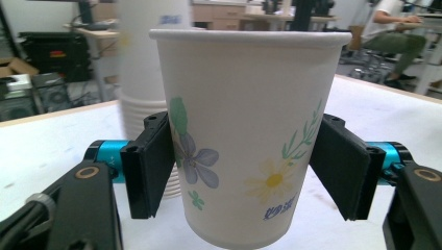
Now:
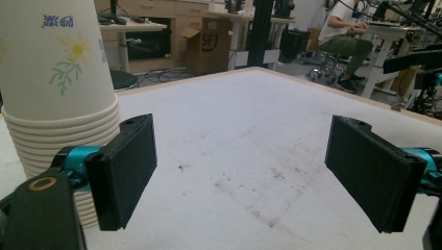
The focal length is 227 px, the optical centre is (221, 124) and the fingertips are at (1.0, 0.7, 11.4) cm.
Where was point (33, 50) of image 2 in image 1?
[151, 43]
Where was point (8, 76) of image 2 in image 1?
[130, 64]
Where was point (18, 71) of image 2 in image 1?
[138, 60]
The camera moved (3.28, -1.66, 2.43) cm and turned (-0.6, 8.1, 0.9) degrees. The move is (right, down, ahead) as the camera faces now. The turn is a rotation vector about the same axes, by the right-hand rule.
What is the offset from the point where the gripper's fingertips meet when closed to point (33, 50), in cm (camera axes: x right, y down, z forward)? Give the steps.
In image 1: (151, 43)
Lens distortion: small
With the camera's turn undone = (151, 43) rotated by (0.6, -8.1, -0.9) degrees = (112, 37)
Disparity in x = 112 - 33 = 79 px
Pixels from centre = 112 - 221 = -109 px
Depth = (focal length * move right - pixels from centre * move ahead) / disparity = (227 * 3.28 - (-109) * 2.43) / 79 = (744.56 - (-264.87)) / 79 = 1009.43 / 79 = 12.8 cm
Right of the camera = (x - centre x) * depth / focal length = (33 - 221) * 12.8 / 227 = -10.6 cm
Down from the camera = (y - centre y) * depth / focal length = (50 - 124) * 12.8 / 227 = -4.2 cm
Offset = (right, down, depth) - fingertips = (-10.6, -4.2, 12.8) - (1.0, 0.7, 11.4) = (-11.6, -4.9, 1.4) cm
If I closed now, would that point be between the fingertips? no
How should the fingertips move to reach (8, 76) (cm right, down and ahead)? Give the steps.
In image 1: (130, 64)
Lens distortion: small
With the camera's turn undone = (130, 64) rotated by (0.6, -8.1, -0.9) degrees = (89, 59)
Disparity in x = 89 - 8 = 81 px
Pixels from centre = 89 - 221 = -132 px
Depth = (focal length * move right - pixels from centre * move ahead) / disparity = (227 * 3.28 - (-132) * 2.43) / 81 = (744.56 - (-320.76)) / 81 = 1065.32 / 81 = 13.2 cm
Right of the camera = (x - centre x) * depth / focal length = (8 - 221) * 13.2 / 227 = -12.4 cm
Down from the camera = (y - centre y) * depth / focal length = (76 - 124) * 13.2 / 227 = -2.8 cm
Offset = (right, down, depth) - fingertips = (-12.4, -2.8, 13.2) - (1.0, 0.7, 11.4) = (-13.4, -3.5, 1.8) cm
If I closed now, would that point be between the fingertips? no
